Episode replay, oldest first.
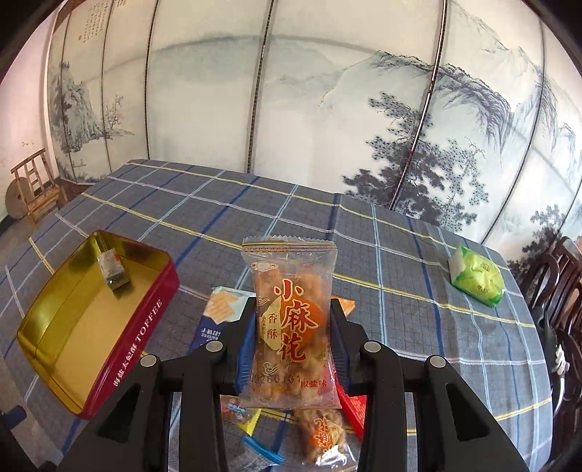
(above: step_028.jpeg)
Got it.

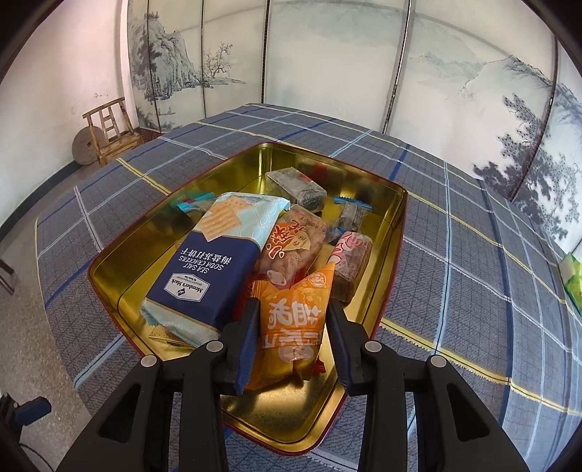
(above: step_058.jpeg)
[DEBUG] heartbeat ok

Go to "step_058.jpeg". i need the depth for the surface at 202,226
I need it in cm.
15.3
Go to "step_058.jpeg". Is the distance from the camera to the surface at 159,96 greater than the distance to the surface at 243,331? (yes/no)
yes
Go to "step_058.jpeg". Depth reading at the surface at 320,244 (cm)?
17.0
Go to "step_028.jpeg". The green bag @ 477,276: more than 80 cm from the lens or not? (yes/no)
no
